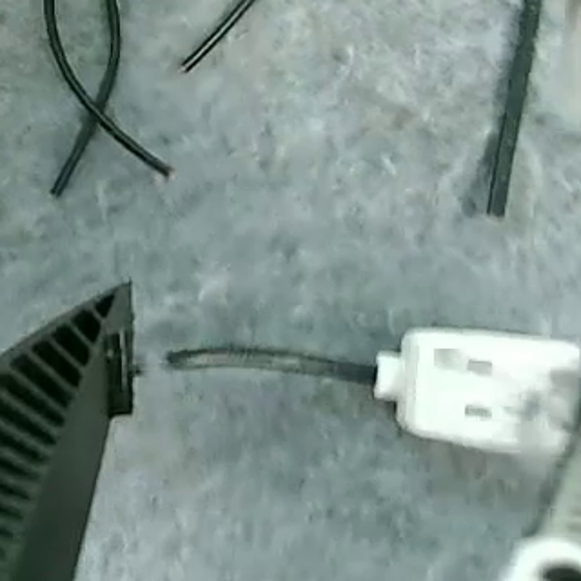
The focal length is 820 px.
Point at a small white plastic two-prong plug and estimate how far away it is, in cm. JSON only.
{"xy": [476, 389], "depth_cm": 21.8}
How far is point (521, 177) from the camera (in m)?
0.247
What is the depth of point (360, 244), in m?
0.250
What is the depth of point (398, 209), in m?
0.250
